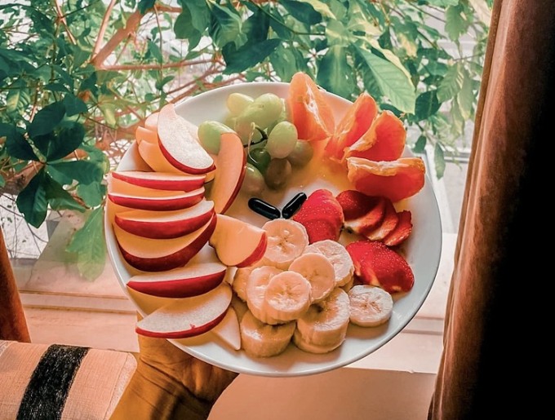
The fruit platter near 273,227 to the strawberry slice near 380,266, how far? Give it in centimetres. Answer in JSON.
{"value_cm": 8}

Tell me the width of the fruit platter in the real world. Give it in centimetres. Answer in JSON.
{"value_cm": 23}

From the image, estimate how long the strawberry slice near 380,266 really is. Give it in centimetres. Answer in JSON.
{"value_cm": 5}

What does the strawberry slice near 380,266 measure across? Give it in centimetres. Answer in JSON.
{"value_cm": 3}

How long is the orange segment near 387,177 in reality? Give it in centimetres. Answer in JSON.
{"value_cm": 5}

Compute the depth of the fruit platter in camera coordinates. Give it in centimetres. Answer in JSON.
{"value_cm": 60}

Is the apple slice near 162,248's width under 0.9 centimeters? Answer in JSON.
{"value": false}

